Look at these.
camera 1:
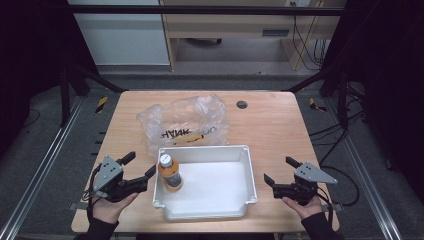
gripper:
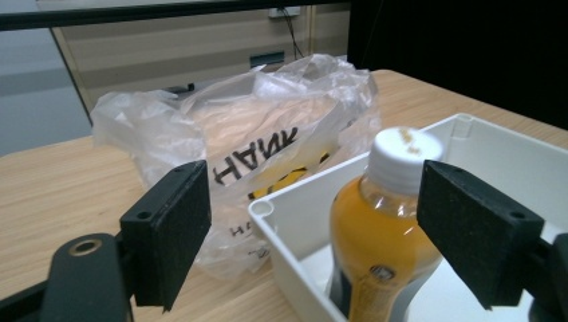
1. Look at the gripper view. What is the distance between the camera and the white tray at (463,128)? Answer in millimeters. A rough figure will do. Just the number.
341
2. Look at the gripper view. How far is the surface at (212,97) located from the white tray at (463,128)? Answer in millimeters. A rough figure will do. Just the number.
314
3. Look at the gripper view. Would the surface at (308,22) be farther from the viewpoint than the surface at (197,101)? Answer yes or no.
yes
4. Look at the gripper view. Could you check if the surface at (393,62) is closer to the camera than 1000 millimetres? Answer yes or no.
no
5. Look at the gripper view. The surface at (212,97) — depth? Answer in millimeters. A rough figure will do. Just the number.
388
